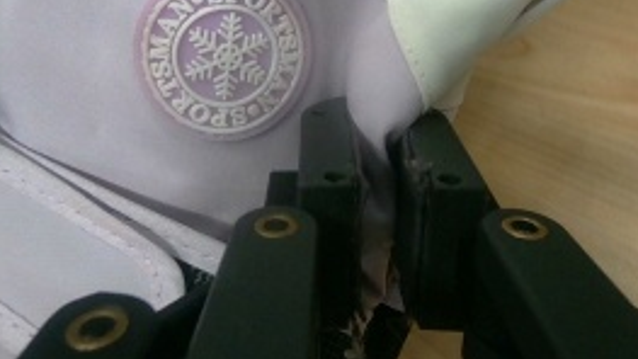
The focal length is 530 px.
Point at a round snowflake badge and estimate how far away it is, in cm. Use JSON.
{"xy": [224, 57], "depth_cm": 9.2}
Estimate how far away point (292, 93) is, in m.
0.095
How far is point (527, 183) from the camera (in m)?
0.187
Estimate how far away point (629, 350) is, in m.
0.050
